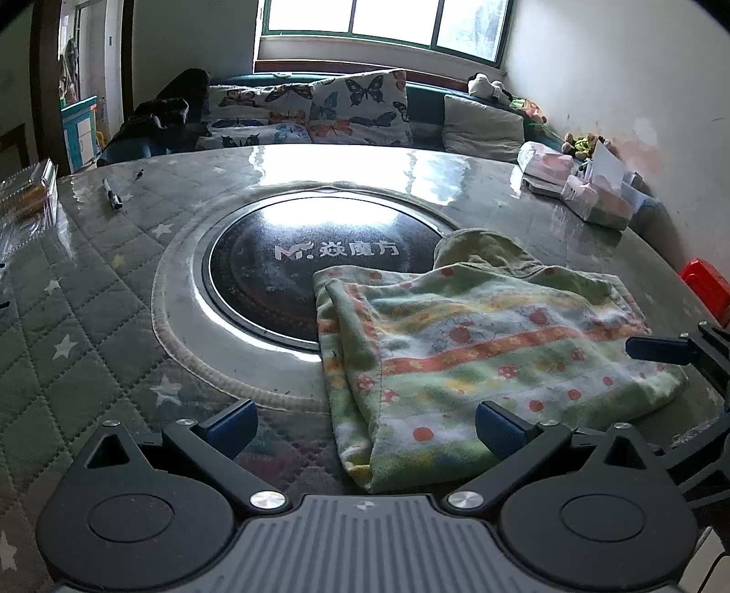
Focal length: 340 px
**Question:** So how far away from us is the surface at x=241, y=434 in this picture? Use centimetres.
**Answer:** 12.2

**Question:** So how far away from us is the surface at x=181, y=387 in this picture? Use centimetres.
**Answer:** 17.6

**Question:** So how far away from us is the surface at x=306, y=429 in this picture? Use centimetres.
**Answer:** 17.2

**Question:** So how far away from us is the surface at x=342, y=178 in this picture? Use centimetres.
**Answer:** 42.9

